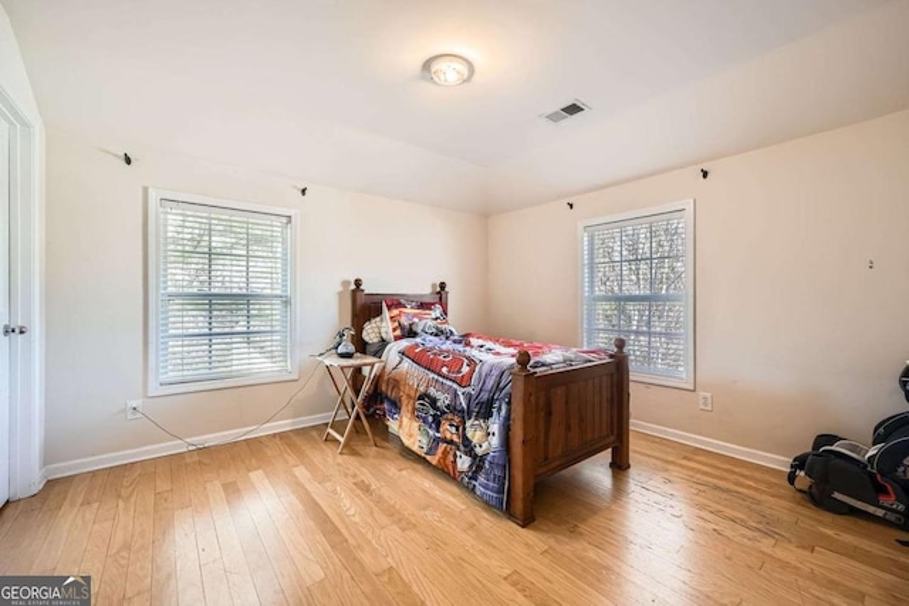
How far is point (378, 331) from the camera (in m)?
3.607
